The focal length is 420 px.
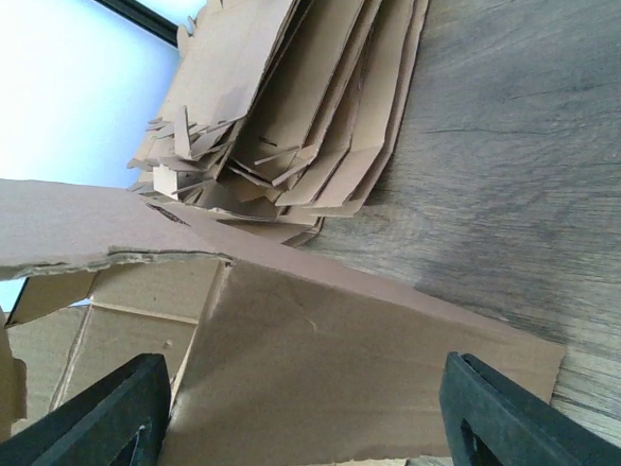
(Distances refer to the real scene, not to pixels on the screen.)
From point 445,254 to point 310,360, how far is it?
0.560 ft

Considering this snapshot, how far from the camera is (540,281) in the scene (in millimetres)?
209

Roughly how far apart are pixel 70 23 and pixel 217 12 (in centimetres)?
30.7

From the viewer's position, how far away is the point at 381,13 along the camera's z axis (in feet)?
1.139

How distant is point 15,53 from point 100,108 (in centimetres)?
14.6

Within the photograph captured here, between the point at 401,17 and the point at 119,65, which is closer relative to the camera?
the point at 401,17

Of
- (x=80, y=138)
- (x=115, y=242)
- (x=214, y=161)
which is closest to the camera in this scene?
(x=115, y=242)

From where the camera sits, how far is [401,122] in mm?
312

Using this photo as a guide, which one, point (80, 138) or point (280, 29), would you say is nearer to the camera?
point (280, 29)

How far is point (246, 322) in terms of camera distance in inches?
3.66

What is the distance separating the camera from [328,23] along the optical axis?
384mm

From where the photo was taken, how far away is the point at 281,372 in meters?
0.101

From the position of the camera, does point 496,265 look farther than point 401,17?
No

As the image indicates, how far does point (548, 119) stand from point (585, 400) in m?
0.144

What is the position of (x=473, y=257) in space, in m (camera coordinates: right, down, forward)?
(0.094, 0.014, 0.239)

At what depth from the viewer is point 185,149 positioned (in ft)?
1.270

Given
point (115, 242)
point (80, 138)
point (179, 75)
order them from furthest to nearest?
point (80, 138)
point (179, 75)
point (115, 242)

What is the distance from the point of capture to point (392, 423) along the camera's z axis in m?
0.130

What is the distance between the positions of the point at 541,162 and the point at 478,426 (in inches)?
7.46

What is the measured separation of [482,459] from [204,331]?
6.0 cm

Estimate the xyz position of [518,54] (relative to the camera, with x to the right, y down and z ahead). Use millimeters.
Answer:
(128, -110, 254)

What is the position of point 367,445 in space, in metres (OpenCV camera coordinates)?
(0.017, 0.064, 0.125)

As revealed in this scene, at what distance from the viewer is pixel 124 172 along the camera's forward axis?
775mm
